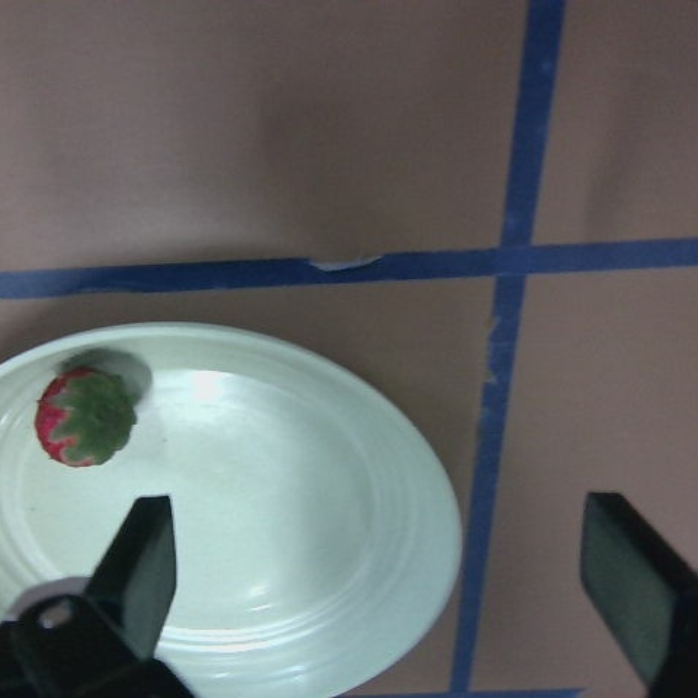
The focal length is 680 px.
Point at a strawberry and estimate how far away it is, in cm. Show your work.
Pixel: (85, 420)
Opposite edges: (70, 466), (99, 371)
Apparent size = √((99 - 70)² + (466 - 371)²) = 99 px
Real size ≈ 3.1 cm
Distance from the camera = focal length × real size / apparent size = 680 × 3.1 / 99 = 21.3 cm
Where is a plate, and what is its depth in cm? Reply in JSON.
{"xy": [317, 522], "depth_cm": 26.4}
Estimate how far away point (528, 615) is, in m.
0.30
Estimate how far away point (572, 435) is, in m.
0.25
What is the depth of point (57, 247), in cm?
21.0
